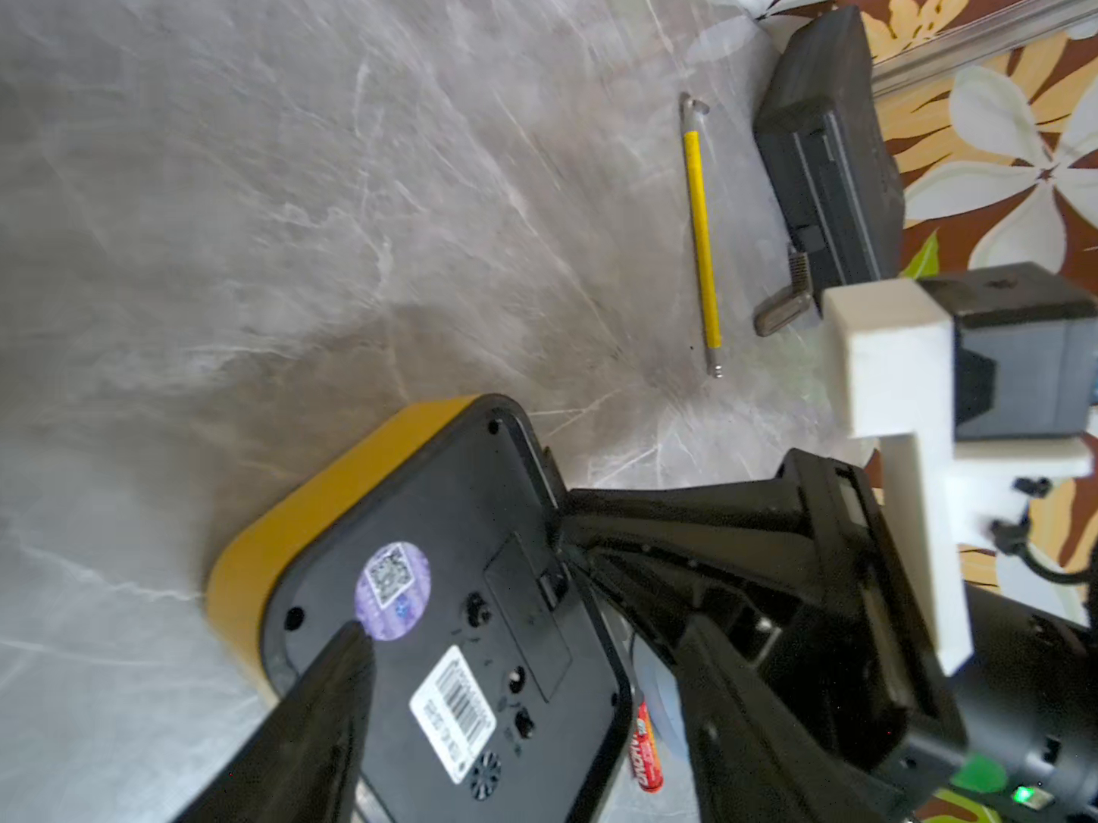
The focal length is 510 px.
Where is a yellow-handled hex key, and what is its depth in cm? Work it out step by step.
Location: (692, 111)
Opposite edges: (693, 98), (709, 372)
Span in pixels = √((709 - 693)² + (372 - 98)²) = 274 px
Real span ≈ 18.5 cm
Distance from the camera = focal length · real span / span in pixels = 510 · 18.5 / 274 = 34.4 cm
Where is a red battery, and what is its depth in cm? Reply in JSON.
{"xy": [642, 764], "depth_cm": 26.0}
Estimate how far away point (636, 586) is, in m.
0.179
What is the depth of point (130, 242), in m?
0.134
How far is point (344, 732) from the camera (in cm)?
8.2
